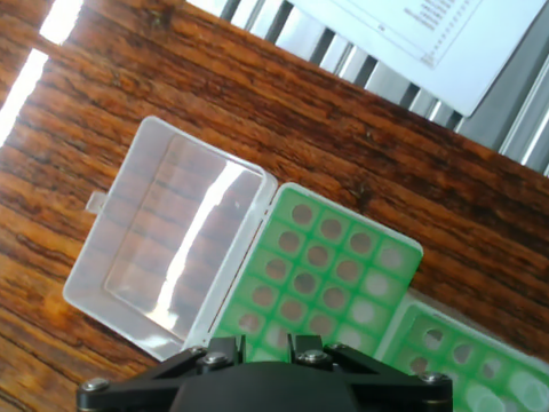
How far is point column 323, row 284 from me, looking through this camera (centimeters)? 28.6 centimeters or so.
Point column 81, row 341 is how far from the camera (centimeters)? That's 42.9 centimeters.
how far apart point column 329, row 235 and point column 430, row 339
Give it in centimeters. ~7.8 centimeters
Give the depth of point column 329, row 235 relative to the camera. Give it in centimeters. It's 28.5 centimeters away.
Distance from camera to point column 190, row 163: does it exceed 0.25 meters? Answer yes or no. yes
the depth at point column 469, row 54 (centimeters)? Roughly 40.7 centimeters from the viewpoint.
